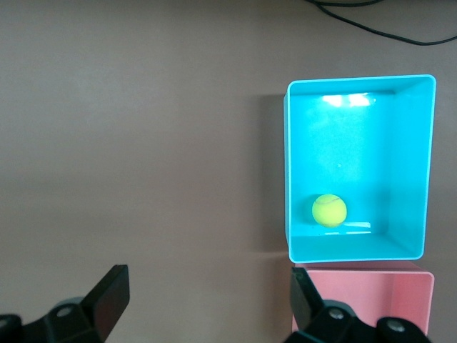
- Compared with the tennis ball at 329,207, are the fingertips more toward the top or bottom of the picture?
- The fingertips are closer to the bottom edge than the tennis ball at 329,207.
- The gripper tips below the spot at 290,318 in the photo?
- No.
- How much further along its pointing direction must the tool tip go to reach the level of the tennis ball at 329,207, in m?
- Around 0.36 metres to go.
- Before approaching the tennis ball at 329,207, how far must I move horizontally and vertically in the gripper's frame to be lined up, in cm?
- It's 20 centimetres right and 5 centimetres down in the gripper's frame.
